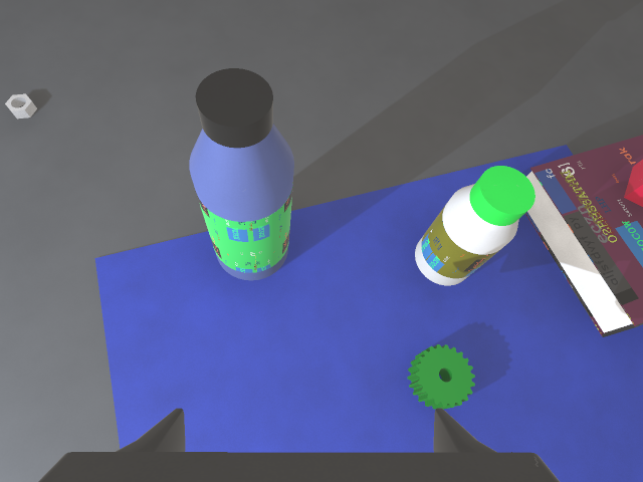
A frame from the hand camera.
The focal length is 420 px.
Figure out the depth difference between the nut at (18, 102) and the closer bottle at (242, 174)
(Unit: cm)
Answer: 14.2
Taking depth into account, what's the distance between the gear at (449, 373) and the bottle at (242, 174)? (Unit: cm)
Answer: 17.3
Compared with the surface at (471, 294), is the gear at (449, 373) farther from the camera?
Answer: No.
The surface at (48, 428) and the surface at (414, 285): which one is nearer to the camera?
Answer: surface at (48, 428)
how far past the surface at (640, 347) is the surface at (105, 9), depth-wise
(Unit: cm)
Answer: 8.8
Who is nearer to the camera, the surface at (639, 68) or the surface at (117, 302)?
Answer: surface at (117, 302)
